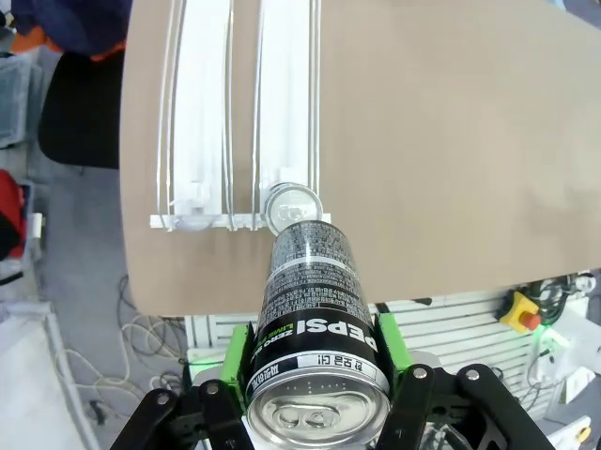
Where along the depth axis is the spot at pixel (86, 311), counting from the camera (meters)? Digits only.
1.309
Where along the depth axis is the spot at pixel (88, 405), counting from the camera (meters)? Digits only.
1.366
Where along the depth axis is the spot at pixel (82, 185), counting from the camera (meters)? Digits only.
1.233
